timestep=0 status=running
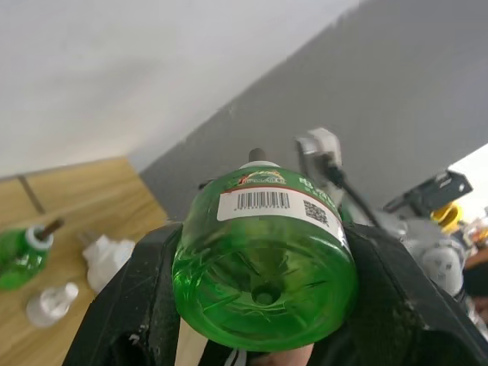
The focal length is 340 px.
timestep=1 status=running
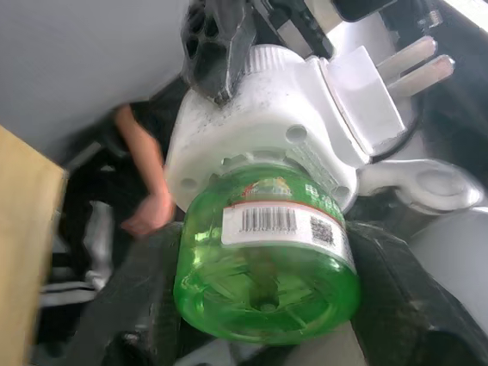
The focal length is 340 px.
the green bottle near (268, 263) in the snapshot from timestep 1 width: 3.9 centimetres
